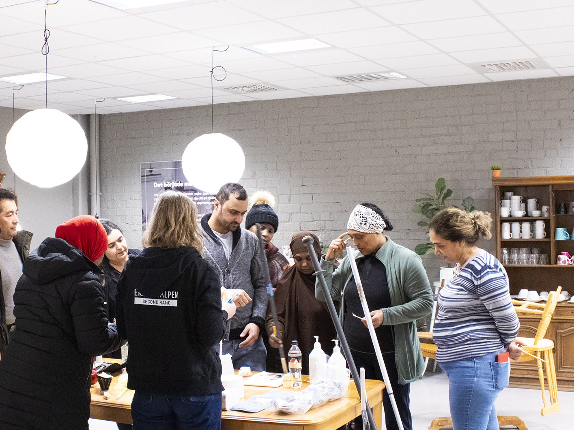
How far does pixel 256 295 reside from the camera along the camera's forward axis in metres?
4.48

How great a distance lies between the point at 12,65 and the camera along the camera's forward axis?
20.3ft

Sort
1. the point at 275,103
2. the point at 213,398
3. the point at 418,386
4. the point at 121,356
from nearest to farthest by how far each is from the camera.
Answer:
the point at 213,398 → the point at 121,356 → the point at 418,386 → the point at 275,103

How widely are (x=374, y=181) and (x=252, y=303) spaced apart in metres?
4.12

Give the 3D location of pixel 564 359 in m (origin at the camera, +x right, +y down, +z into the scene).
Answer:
(2.47, 1.30, 7.16)

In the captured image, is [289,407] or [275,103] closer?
[289,407]

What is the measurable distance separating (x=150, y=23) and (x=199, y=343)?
8.91 feet

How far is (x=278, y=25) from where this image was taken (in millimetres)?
5188

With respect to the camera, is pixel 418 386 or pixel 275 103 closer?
pixel 418 386

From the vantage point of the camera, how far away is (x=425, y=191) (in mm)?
8106

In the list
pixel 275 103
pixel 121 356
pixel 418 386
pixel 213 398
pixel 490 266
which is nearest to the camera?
pixel 213 398

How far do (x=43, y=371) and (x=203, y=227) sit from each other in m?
1.61

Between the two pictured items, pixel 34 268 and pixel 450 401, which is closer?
pixel 34 268

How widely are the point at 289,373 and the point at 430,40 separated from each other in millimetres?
3045

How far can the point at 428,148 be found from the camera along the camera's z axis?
8.11 meters

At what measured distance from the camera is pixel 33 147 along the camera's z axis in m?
3.86

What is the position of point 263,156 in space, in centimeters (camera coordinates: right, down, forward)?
(-27, -67, 886)

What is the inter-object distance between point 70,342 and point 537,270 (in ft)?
18.7

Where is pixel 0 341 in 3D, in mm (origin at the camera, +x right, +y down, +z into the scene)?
(-1522, 674, 3959)

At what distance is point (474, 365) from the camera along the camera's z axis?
361 cm

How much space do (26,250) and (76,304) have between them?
1602mm

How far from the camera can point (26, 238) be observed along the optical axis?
4.45 metres

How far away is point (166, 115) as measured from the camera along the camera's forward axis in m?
9.34
